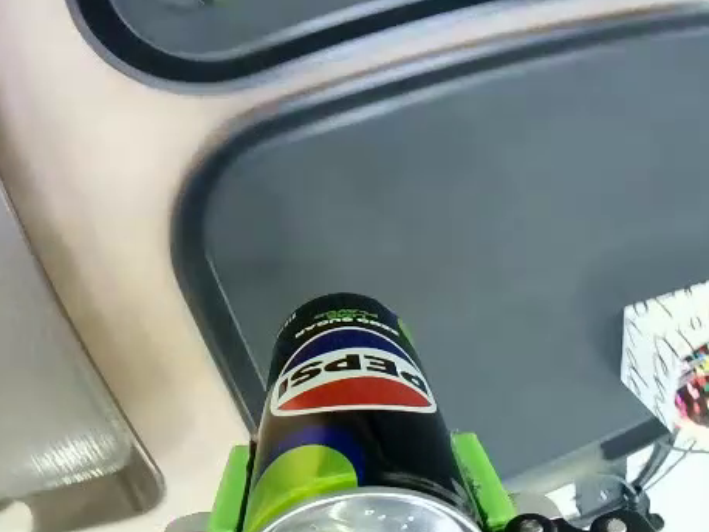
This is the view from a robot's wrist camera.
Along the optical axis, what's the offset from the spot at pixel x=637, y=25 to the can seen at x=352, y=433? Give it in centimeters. -12.6 centimetres
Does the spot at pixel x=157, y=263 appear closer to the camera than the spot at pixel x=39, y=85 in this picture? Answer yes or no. no
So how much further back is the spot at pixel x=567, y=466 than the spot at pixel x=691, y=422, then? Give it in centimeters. 9.0 centimetres
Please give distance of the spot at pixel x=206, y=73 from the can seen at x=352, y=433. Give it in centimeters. 16.5 centimetres
